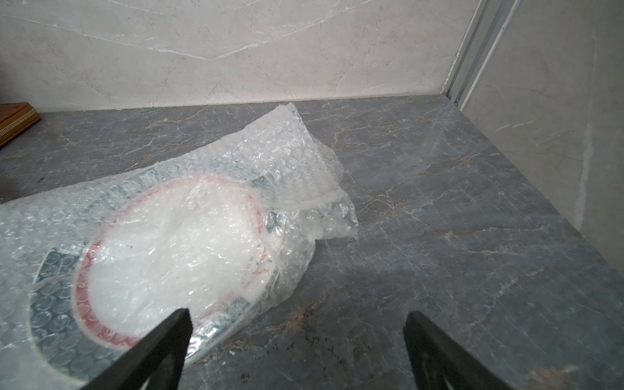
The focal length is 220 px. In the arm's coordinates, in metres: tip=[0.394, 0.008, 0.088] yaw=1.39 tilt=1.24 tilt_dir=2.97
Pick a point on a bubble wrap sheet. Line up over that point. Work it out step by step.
Bubble wrap sheet: pixel (196, 232)
Where the gripper would land: (307, 357)
Offset right in the picture ≈ -0.095 m
Offset up in the picture ≈ 0.080 m
Picture right, in the arm's axes = (cos(yaw), sin(yaw)) = (cos(1.39), sin(1.39)) = (0.180, 0.984)
Picture up, in the arm's axes = (-sin(yaw), cos(yaw)) = (-0.984, 0.180)
Move = offset right × picture right + offset up × picture up = -0.095 × (0.180, 0.984) + 0.080 × (-0.984, 0.180) = (-0.096, -0.079) m
Target = tip + move = (0.394, 0.008) + (-0.096, -0.079) = (0.298, -0.071) m
Length of the move = √((-0.096)² + (-0.079)²) = 0.124 m
Lined up before the move (within 0.02 m)? 0.124 ≥ 0.02, so no
